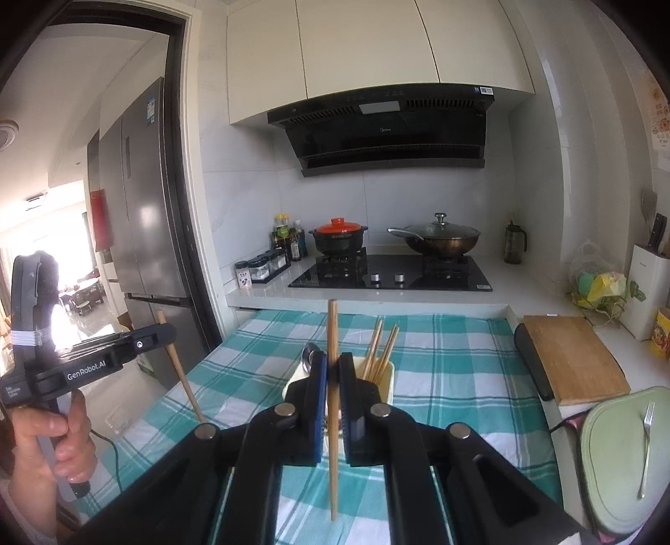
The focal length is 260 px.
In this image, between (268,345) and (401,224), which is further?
(401,224)

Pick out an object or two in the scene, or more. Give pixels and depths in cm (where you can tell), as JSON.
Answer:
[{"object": "green tray", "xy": [612, 461]}, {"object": "wooden cutting board", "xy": [574, 361]}, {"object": "fork", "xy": [648, 421]}, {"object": "metal spoon", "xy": [307, 353]}, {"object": "pale utensil holder", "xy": [387, 377], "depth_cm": 38.5}, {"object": "fridge", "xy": [143, 210], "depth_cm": 92.8}]

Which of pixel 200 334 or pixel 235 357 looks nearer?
pixel 235 357

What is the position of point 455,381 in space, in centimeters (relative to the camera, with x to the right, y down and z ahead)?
(27.1, 19.8, 49.0)

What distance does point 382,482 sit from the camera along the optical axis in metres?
0.311

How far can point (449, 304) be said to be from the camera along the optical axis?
0.710 metres

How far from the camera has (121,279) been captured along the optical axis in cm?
124.1

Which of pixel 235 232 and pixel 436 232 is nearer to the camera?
pixel 436 232

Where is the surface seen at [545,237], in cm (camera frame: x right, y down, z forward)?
(80.1, -19.9, 70.1)

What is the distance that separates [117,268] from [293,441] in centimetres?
180.3

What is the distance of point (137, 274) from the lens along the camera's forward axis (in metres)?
1.128

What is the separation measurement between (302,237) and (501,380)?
1151 millimetres

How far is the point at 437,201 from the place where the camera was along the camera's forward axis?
1.116 meters

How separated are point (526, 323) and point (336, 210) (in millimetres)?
1043

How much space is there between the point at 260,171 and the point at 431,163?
2.711ft

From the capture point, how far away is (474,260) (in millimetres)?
1045

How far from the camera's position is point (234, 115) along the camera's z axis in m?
0.879

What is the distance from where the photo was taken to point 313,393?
89 millimetres
